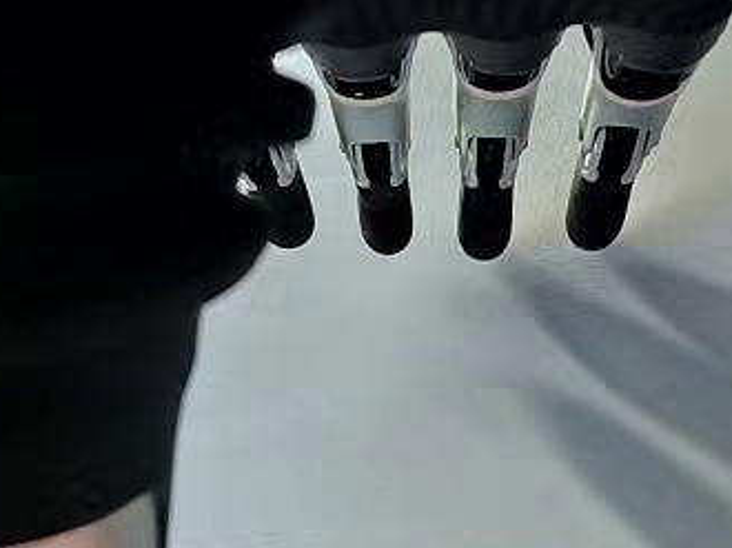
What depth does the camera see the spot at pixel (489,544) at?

20.8 cm.

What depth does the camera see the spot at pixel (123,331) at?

6.1 cm.

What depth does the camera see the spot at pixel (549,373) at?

23.1 cm.

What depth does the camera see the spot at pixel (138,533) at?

6.9 cm.

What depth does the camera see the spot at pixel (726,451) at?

18.2 cm.

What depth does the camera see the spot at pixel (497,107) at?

15.2 cm.

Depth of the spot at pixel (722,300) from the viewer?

20.9 cm.

